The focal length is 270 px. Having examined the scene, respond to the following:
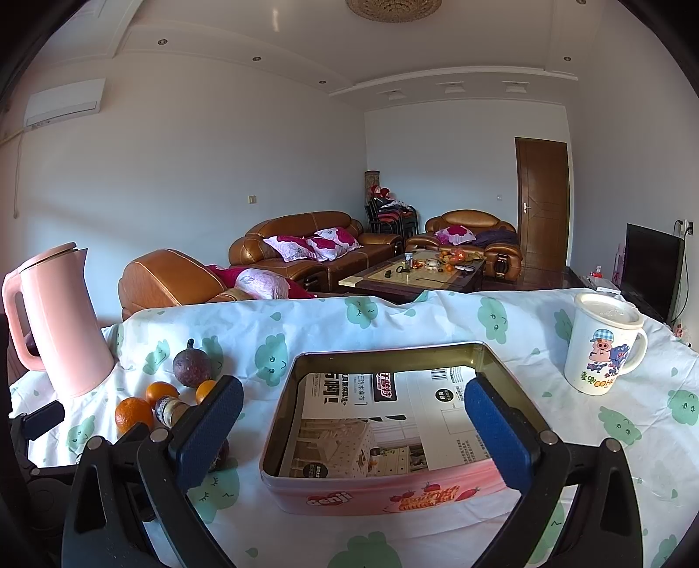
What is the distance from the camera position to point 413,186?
4151 millimetres

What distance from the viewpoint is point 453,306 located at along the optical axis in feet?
1.09

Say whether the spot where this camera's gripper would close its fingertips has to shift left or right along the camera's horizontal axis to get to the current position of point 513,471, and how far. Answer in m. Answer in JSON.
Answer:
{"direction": "right", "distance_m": 0.047}

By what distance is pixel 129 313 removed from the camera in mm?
1409

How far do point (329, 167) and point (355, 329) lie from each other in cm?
387.9

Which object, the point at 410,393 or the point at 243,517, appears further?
the point at 410,393

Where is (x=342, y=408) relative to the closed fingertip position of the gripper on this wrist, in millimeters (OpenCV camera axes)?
(-11, 68, 119)

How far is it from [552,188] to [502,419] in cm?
463.3

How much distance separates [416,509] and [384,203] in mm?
4319

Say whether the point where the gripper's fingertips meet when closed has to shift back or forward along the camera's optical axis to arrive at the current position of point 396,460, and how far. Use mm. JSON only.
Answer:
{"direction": "forward", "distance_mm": 56}

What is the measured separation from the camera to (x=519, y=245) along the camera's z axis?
3.11 m

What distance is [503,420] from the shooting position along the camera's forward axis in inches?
2.78

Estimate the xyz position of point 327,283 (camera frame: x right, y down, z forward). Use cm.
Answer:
(-22.0, -15.7, 237.4)

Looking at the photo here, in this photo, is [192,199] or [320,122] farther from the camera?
[320,122]

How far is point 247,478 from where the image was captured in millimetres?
168

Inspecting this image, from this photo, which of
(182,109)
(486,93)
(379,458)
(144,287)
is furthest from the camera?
(486,93)

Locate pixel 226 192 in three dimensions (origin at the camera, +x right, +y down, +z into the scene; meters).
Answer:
(-1.294, -1.105, 2.369)

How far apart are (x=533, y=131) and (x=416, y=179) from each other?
2.25 m

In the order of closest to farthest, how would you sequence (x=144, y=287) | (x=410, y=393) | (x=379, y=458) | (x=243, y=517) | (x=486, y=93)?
(x=243, y=517) → (x=379, y=458) → (x=410, y=393) → (x=144, y=287) → (x=486, y=93)

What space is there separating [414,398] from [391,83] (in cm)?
421.7

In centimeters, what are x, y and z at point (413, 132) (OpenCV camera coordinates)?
(102.3, -285.9, 383.5)

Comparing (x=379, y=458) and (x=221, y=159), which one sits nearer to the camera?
(x=379, y=458)

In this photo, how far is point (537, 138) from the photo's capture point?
2872 millimetres

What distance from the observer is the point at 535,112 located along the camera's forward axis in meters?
2.69

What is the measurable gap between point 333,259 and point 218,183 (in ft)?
4.72

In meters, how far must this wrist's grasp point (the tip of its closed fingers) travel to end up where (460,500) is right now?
0.13

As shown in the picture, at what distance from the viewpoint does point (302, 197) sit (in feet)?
10.74
